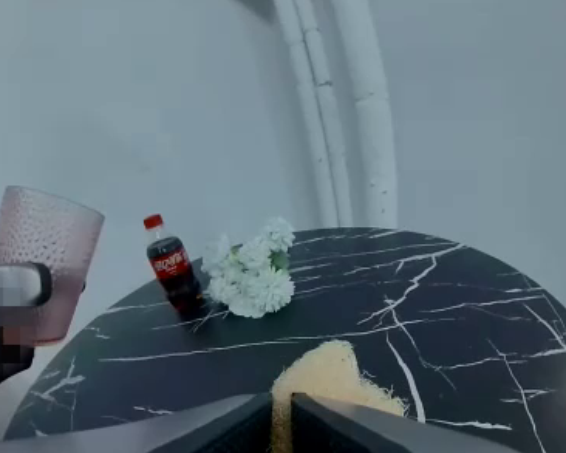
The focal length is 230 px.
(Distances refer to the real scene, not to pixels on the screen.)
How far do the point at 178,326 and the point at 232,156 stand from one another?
26.82 inches

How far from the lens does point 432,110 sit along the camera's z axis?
0.559 m

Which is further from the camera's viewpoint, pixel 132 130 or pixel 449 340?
pixel 132 130

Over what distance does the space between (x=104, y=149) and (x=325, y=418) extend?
2.682 ft

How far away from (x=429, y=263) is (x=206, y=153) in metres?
0.745

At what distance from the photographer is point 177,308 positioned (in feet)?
1.199

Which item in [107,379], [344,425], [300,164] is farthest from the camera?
[300,164]

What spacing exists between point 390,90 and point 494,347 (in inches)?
24.07

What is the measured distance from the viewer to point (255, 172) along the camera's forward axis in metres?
0.919

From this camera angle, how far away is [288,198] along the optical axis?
3.327 feet

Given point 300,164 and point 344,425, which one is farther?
point 300,164

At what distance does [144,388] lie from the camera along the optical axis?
0.199 metres

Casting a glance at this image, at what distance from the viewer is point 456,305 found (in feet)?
0.751

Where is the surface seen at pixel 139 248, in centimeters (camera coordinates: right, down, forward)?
(-45.1, 5.3, 67.1)

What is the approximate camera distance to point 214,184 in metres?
0.821

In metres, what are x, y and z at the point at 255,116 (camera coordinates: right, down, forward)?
(-0.103, -0.432, 0.906)

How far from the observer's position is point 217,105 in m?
0.811

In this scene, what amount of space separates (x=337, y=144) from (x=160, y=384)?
669mm

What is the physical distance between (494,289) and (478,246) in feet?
1.438

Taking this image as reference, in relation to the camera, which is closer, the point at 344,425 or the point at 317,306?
the point at 344,425

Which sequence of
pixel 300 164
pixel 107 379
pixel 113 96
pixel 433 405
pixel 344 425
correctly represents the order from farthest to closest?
pixel 300 164 > pixel 113 96 > pixel 107 379 > pixel 433 405 > pixel 344 425

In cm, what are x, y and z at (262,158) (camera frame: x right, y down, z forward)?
(-8.1, -27.0, 93.2)

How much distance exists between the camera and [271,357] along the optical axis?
21.8 cm
